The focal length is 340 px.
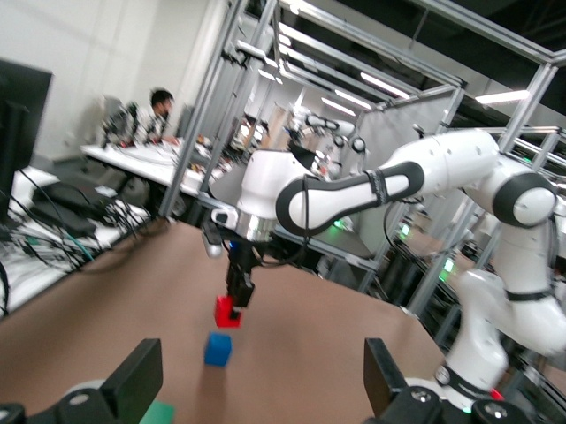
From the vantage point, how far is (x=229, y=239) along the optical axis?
667mm

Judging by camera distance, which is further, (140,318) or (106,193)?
(106,193)

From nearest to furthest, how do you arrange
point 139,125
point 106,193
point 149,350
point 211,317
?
point 149,350 < point 211,317 < point 106,193 < point 139,125

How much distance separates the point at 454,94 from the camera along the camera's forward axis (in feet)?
6.592

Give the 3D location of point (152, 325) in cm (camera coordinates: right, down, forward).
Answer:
(-31.5, 25.9, 80.5)

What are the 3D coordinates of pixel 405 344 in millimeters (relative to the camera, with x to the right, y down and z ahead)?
(433, 469, 1236)

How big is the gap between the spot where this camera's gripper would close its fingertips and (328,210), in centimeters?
43.8

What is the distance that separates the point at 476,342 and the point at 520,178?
407 mm

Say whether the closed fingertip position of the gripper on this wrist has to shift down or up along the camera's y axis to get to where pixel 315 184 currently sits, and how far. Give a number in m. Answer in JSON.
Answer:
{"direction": "up", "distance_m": 0.117}

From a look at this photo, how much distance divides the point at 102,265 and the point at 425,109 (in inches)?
87.21

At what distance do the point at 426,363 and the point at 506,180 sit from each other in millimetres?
786

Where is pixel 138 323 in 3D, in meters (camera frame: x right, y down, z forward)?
(-0.343, 0.251, 0.793)

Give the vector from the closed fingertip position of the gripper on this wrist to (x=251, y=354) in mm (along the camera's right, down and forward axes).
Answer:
(-75, 283, 684)

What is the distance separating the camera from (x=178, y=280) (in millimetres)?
1045

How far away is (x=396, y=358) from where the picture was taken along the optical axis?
3.666 ft

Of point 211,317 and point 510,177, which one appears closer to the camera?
point 510,177

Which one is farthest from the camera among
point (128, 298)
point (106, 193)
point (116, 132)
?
point (116, 132)

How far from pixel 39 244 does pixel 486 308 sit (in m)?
1.146

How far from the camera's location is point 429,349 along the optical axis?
128.5 cm

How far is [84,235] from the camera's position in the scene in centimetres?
106.9

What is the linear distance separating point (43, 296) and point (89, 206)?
1.558ft

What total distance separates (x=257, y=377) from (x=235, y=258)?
0.306 metres

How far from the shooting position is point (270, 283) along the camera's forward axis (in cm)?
128.8

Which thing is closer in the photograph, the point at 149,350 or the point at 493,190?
the point at 149,350

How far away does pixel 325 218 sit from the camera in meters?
0.592

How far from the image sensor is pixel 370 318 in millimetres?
1343

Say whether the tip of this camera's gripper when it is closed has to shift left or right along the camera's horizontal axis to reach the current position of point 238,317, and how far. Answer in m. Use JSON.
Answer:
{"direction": "left", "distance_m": 0.093}
